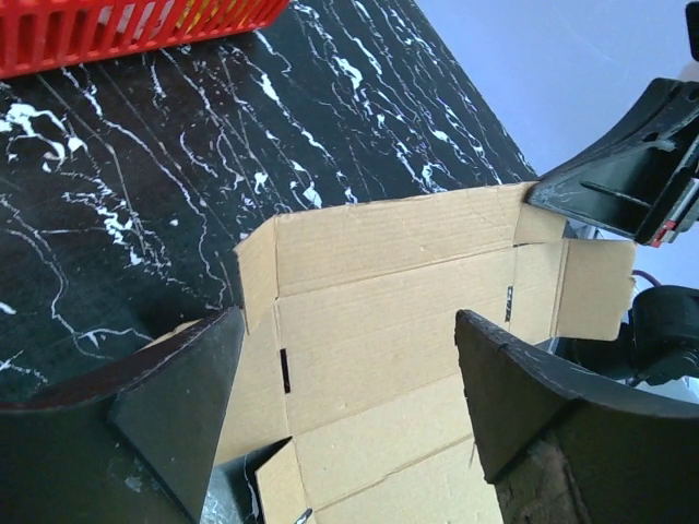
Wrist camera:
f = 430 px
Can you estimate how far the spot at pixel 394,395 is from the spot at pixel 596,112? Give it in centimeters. 58.1
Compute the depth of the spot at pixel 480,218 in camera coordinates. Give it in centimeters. 27.3
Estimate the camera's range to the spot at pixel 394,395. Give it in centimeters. 28.6
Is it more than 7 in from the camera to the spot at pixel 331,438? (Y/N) Y
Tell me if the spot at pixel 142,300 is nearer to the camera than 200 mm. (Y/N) N
